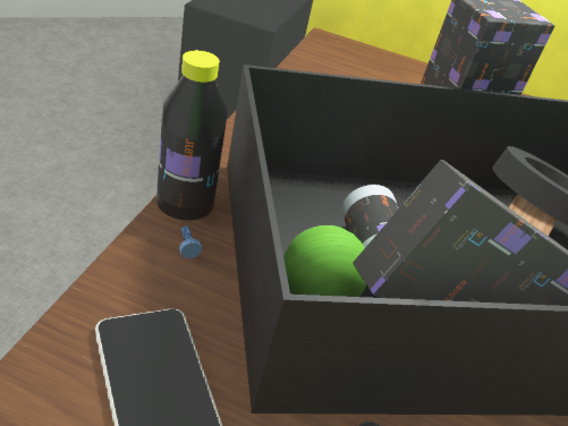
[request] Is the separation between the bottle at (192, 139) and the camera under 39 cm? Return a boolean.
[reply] False
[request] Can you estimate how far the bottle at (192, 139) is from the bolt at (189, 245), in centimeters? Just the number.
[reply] 9.1
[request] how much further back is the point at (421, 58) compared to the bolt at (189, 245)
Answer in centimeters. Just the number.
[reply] 45.1
